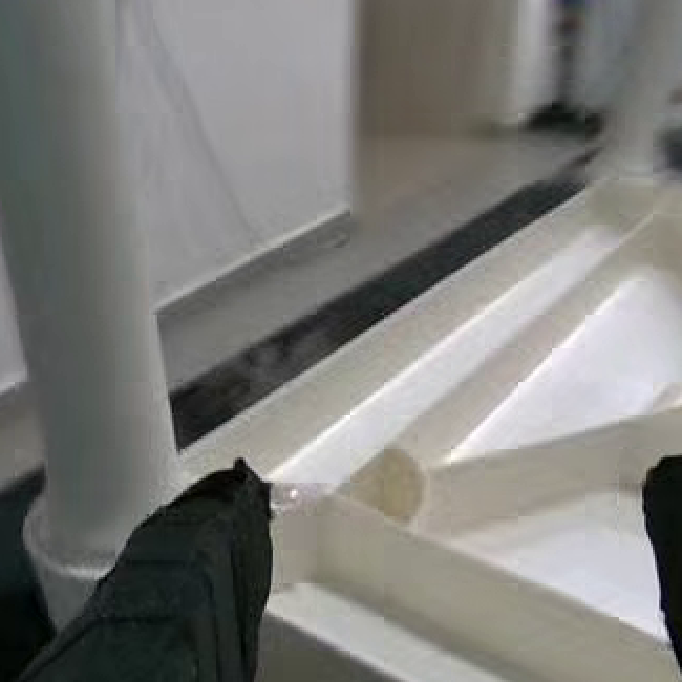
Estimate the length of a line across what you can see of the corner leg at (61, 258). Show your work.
Physical span ≈ 3.4 cm
Endpoints: (7, 267), (144, 245)
Span in the image = √((144 - 7)² + (267 - 245)²) = 139 px
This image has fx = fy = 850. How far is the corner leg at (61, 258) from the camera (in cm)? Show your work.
Distance from the camera = focal length × physical span / span in the image = 850 × 3.4 / 139 = 20.8 cm
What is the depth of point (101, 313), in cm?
21.1
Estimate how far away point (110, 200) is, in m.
0.201
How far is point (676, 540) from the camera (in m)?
0.095
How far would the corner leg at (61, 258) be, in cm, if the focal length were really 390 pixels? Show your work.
Distance from the camera = focal length × physical span / span in the image = 390 × 3.4 / 139 = 9.5 cm
